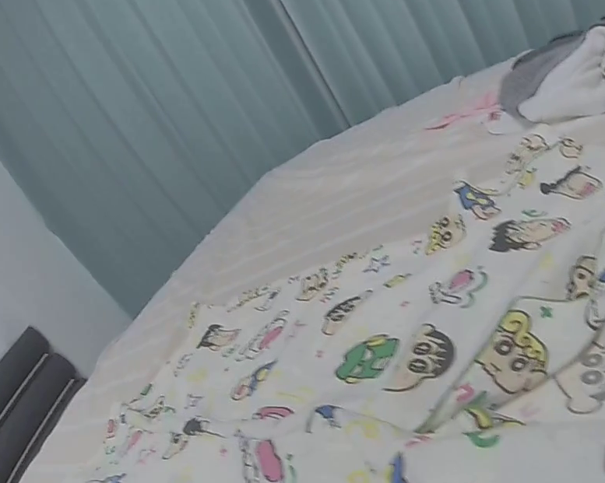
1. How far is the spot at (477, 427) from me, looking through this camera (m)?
The depth is 0.15 meters.
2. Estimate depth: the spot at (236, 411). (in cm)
33 centimeters.
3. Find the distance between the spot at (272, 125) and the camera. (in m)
I'd say 1.73 meters.
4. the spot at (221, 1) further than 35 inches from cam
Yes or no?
Yes
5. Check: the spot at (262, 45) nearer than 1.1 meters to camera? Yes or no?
No
